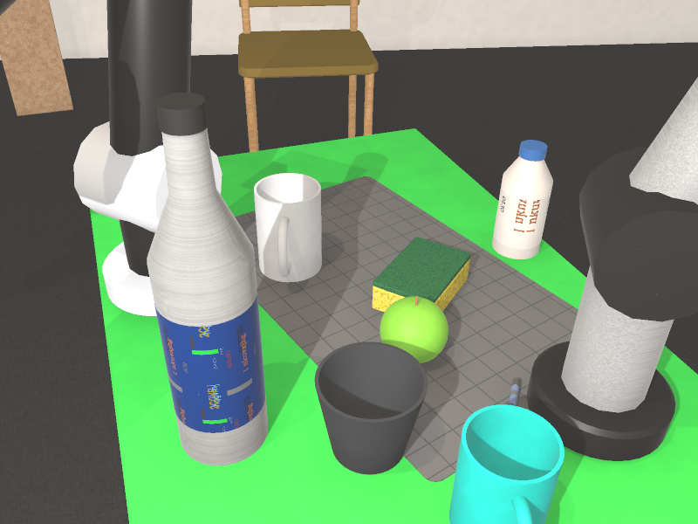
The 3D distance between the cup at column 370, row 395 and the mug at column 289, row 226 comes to 0.225 meters.
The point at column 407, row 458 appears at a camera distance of 0.564 meters.
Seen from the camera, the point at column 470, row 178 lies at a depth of 0.993 meters.
